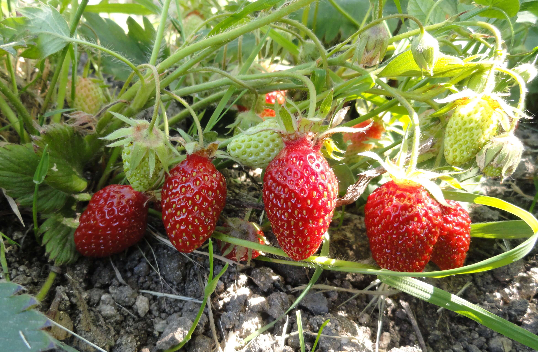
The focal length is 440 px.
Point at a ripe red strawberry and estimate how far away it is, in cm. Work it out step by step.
Pixel: (299, 196)
Opposite edges: (298, 260), (299, 137)
Size in the image = √((299 − 298)² + (260 − 137)²) = 123 px
Actual size ≈ 3.8 cm
Depth = focal length × actual size ÷ size in the image = 440 × 3.8 ÷ 123 = 13.6 cm
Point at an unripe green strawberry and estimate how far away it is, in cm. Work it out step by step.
Pixel: (469, 129)
Opposite edges: (449, 163), (487, 99)
Size in the image = √((487 − 449)² + (163 − 99)²) = 74 px
Actual size ≈ 2.5 cm
Depth = focal length × actual size ÷ size in the image = 440 × 2.5 ÷ 74 = 14.9 cm
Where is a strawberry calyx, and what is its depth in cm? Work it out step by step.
Pixel: (142, 142)
Opposite edges: (112, 113), (168, 158)
Size in the image = √((168 − 112)² + (158 − 113)²) = 72 px
Actual size ≈ 2.3 cm
Depth = focal length × actual size ÷ size in the image = 440 × 2.3 ÷ 72 = 14.1 cm
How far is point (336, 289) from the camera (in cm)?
16.3
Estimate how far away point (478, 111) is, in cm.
14.4
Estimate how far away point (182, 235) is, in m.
0.14
